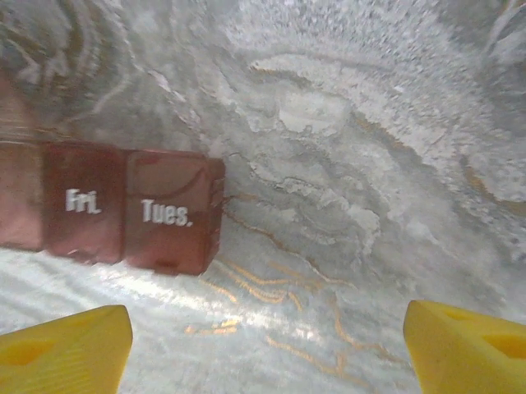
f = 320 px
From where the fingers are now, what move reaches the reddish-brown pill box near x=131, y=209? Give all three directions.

0.043m left, 0.025m up, 0.021m forward

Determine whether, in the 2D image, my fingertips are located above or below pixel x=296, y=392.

above

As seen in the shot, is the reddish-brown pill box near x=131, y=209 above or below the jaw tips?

above

